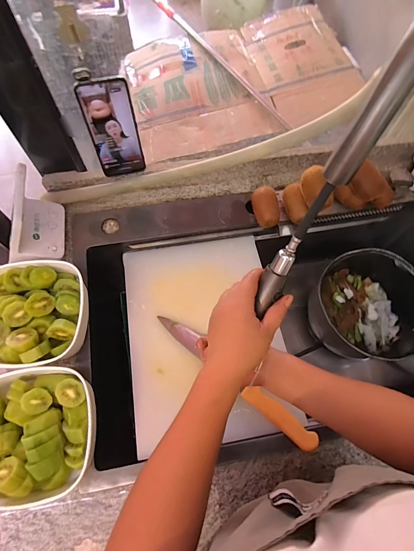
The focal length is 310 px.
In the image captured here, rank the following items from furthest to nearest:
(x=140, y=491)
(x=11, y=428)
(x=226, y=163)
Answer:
1. (x=226, y=163)
2. (x=11, y=428)
3. (x=140, y=491)

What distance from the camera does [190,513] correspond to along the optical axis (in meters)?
0.293

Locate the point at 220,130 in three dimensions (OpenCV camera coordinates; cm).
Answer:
(4.2, -45.0, 97.5)

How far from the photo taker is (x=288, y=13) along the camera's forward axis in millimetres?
1144

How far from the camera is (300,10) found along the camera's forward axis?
1154mm

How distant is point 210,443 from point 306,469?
23.2cm

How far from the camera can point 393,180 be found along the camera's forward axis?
1.994 feet

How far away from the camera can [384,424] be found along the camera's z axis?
1.200 feet

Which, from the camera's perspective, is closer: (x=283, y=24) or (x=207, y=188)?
(x=207, y=188)

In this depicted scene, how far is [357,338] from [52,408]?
616 mm

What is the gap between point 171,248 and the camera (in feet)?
1.992

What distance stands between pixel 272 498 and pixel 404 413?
18.7 centimetres

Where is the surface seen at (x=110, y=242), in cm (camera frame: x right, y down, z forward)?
(-18.1, -6.1, 58.5)

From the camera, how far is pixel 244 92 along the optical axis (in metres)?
1.025

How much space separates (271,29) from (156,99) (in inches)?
19.93

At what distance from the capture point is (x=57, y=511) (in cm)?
43.2

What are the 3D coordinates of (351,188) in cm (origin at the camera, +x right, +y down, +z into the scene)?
(26.6, -16.1, 57.6)

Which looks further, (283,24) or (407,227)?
(283,24)

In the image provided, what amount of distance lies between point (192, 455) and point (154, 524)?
0.063 meters

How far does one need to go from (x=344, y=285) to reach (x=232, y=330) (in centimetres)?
51.3

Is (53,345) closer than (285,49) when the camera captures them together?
Yes

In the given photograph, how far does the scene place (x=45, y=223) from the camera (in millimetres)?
554

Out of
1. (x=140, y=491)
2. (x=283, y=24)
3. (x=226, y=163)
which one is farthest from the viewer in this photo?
(x=283, y=24)
